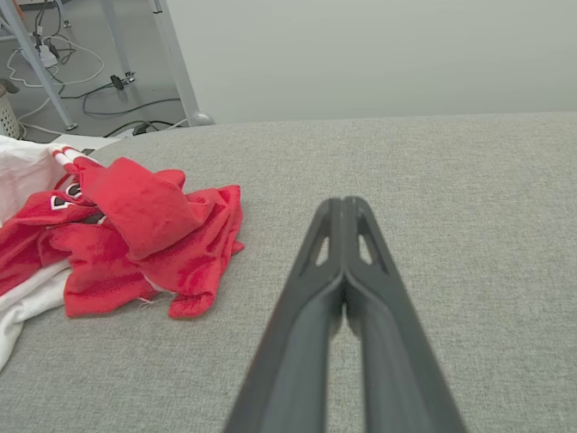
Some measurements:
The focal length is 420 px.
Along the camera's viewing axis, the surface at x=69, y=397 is 25.5 cm out.
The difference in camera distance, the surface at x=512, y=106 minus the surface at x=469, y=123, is 20.2 cm.
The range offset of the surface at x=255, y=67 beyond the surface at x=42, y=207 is 38.7 cm.
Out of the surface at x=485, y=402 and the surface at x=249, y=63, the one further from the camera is the surface at x=249, y=63.
